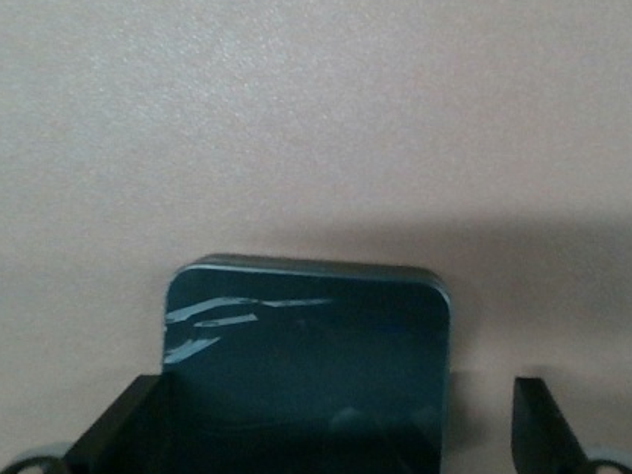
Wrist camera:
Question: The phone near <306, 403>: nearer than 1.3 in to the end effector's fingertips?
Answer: Yes

